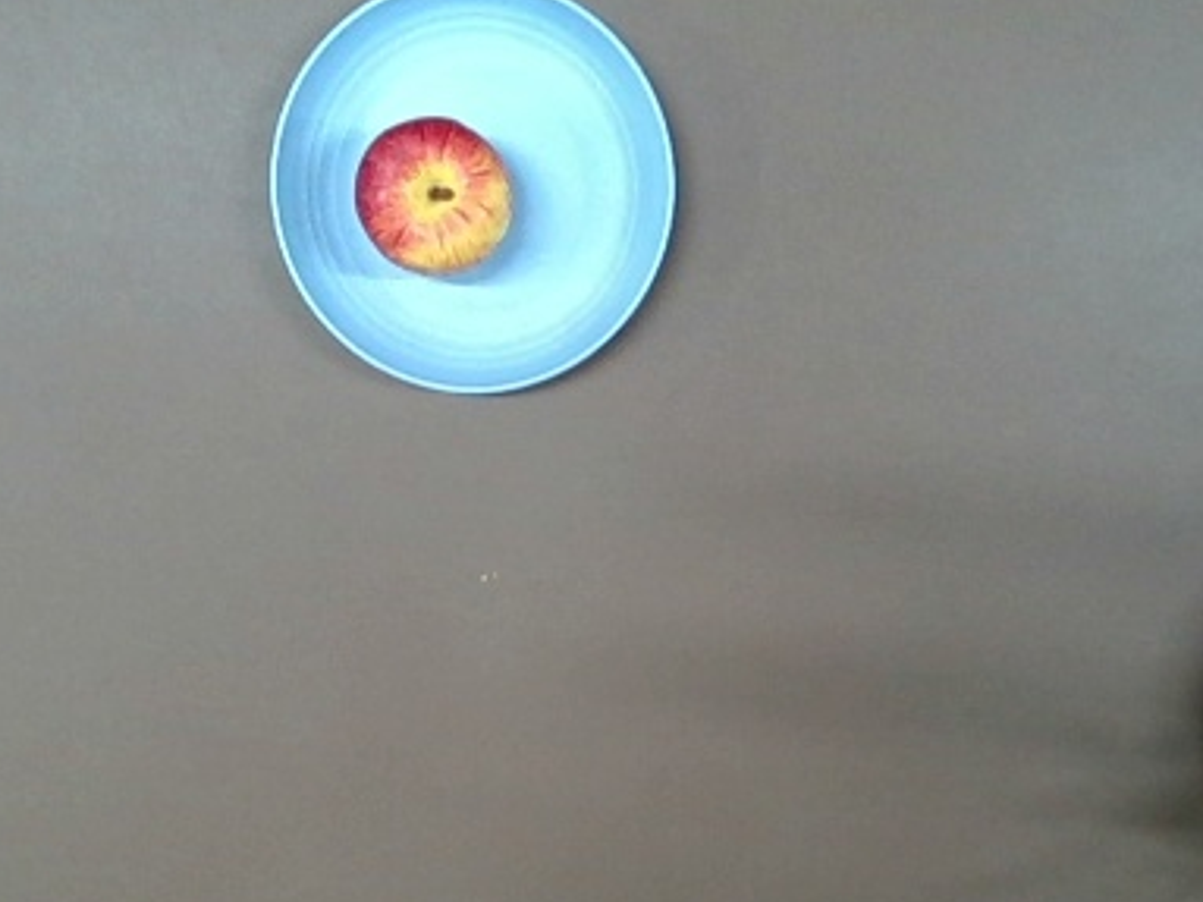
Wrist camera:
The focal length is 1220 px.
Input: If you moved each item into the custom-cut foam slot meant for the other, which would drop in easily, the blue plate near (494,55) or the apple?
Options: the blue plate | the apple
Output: the apple
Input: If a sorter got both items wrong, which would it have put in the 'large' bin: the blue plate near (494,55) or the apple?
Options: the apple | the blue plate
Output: the apple
